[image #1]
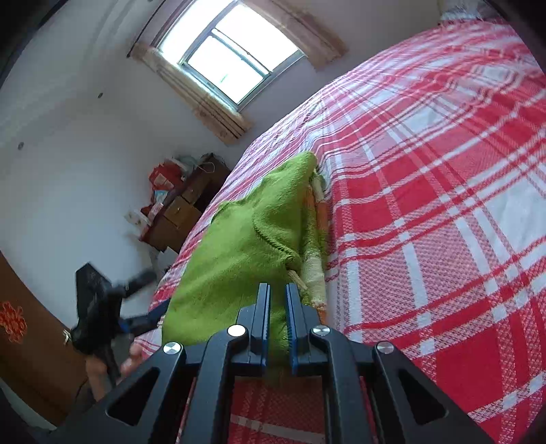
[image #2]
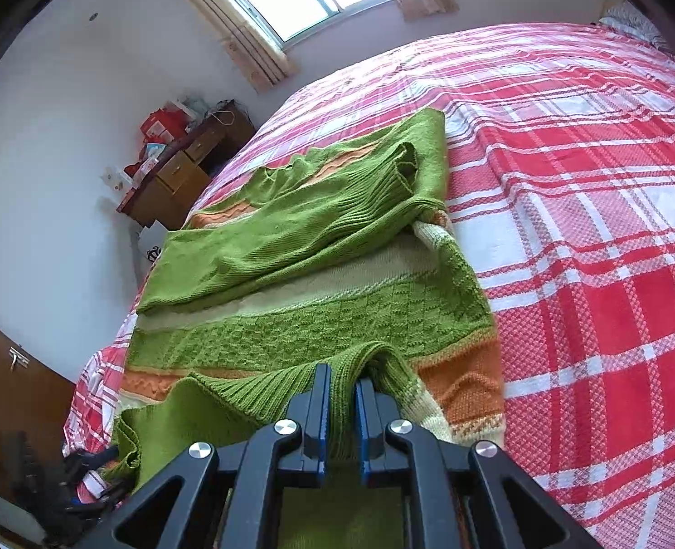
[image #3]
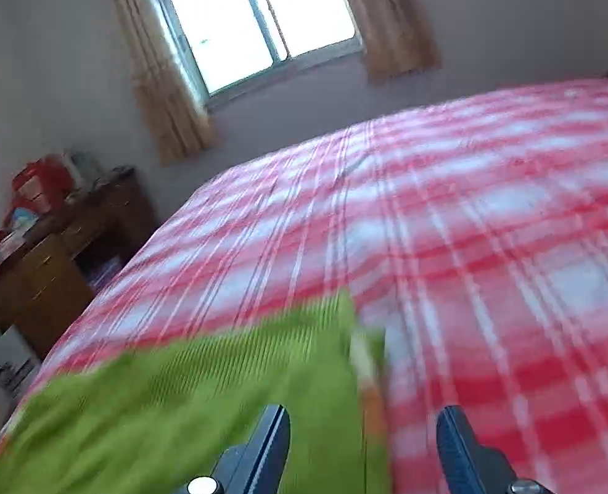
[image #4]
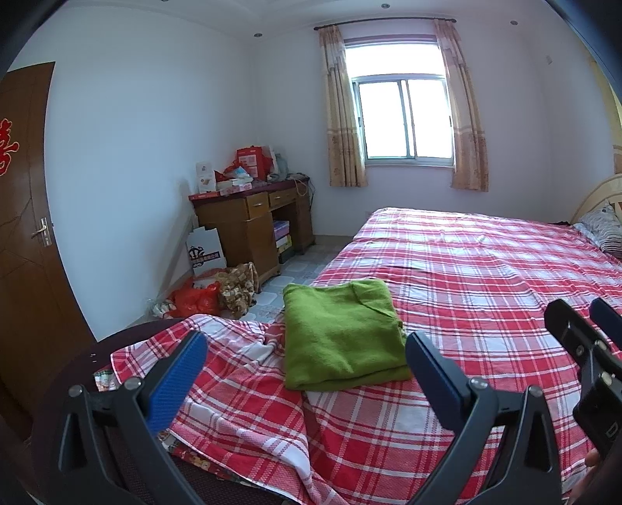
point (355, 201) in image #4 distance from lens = 2.38 metres
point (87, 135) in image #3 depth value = 2.16 metres
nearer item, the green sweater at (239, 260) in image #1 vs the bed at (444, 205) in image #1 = The bed
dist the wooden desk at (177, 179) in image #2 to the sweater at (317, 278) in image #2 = 1.69 metres
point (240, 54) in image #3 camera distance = 1.99 metres
